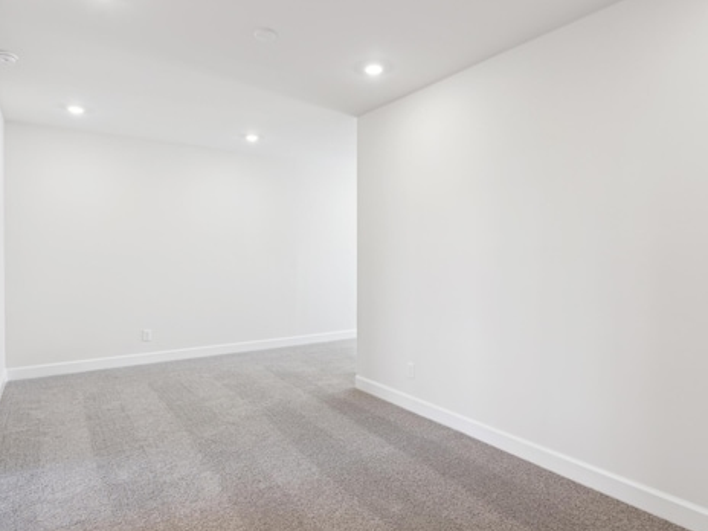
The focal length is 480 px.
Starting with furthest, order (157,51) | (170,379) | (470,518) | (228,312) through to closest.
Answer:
(228,312) > (170,379) > (157,51) > (470,518)

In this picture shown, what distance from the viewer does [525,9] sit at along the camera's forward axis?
264 cm

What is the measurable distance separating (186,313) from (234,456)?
3222 millimetres

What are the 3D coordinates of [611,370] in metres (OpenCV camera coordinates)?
(1.40, 0.57, 2.65)

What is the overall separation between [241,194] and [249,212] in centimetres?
26

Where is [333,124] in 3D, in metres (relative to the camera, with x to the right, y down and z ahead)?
(-0.22, -1.47, 4.98)

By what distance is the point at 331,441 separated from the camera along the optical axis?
11.0 ft

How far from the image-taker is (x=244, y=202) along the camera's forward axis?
252 inches

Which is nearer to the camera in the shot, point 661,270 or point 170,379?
point 661,270

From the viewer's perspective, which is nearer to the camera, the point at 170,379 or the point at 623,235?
the point at 623,235

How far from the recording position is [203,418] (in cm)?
380

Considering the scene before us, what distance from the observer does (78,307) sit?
5268mm

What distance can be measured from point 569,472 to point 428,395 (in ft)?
4.08

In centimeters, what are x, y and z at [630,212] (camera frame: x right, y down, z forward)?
(145, -28, 255)

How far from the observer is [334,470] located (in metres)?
2.91

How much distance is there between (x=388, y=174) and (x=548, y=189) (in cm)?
161

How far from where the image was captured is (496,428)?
3.30 metres

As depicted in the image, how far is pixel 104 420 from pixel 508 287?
3236mm

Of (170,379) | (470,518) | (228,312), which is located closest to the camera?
(470,518)

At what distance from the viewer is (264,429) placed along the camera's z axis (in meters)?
3.58

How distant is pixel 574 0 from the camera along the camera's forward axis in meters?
2.55

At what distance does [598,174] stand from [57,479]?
140 inches

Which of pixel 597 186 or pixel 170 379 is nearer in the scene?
pixel 597 186
